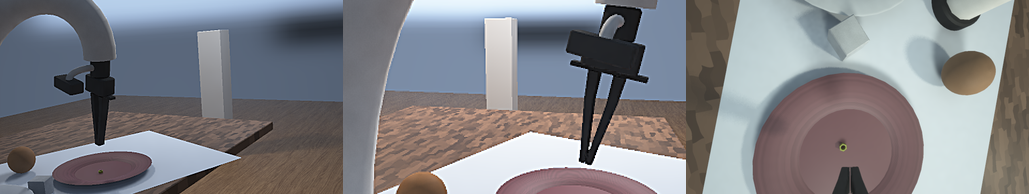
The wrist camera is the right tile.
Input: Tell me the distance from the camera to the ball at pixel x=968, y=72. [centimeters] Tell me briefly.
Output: The camera is 20.0 cm from the ball at pixel x=968, y=72.
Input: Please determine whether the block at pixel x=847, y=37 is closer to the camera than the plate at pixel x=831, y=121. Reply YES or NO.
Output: YES.
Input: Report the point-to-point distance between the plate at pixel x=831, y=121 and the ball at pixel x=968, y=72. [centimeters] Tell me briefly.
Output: ~19.7 cm
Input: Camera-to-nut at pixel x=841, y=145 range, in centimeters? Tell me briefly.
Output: Depth: 20.8 cm.
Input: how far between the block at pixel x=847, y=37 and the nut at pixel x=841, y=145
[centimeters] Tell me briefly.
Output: Just about 14.2 cm.
